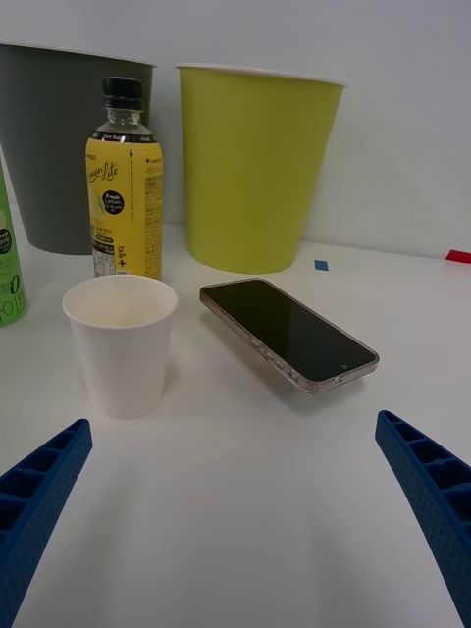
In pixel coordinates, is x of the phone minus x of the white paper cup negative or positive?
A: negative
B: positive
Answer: B
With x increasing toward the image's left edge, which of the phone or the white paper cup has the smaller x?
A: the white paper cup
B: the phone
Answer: B
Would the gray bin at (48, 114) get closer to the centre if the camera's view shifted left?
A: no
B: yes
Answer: B
